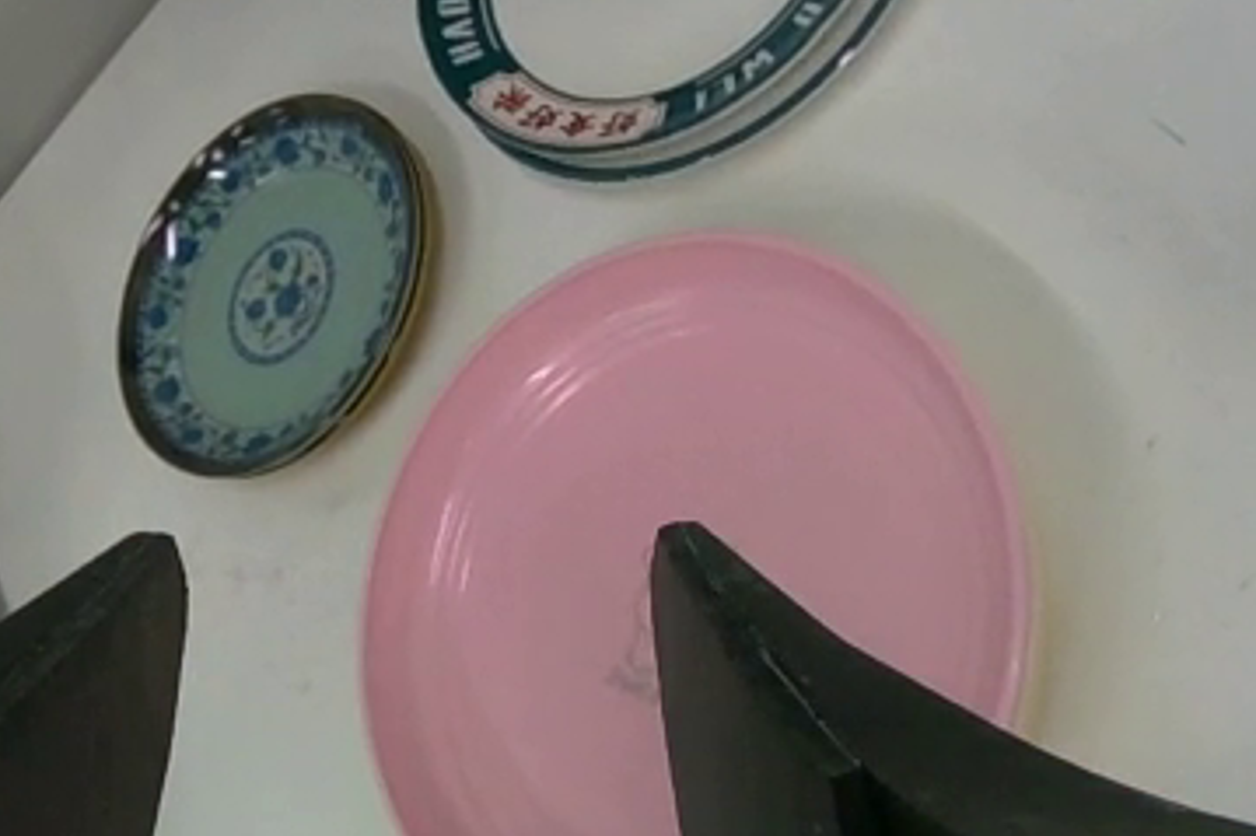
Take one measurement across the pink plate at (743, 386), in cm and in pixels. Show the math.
True span: about 19.8 cm
Opposite edges: (407, 831), (946, 353)
Span in pixels = sqrt((946 - 407)^2 + (831 - 353)^2) = 720 px
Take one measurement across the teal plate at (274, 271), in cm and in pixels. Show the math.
True span: about 14.8 cm
Opposite edges: (183, 466), (363, 106)
Span in pixels = sqrt((363 - 183)^2 + (466 - 106)^2) = 402 px
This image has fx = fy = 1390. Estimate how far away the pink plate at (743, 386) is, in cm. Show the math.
Distance = focal length * true span / span in pixels = 1390 * 19.8 / 720 = 38.2 cm
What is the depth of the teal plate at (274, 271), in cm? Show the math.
Distance = focal length * true span / span in pixels = 1390 * 14.8 / 402 = 51.2 cm
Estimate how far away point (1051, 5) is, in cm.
37.9
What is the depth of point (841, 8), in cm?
41.3
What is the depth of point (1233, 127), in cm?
34.1
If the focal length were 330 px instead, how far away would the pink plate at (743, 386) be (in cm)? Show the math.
Distance = focal length * true span / span in pixels = 330 * 19.8 / 720 = 9.1 cm
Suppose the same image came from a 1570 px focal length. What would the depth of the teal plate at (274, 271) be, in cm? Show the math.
Distance = focal length * true span / span in pixels = 1570 * 14.8 / 402 = 57.8 cm
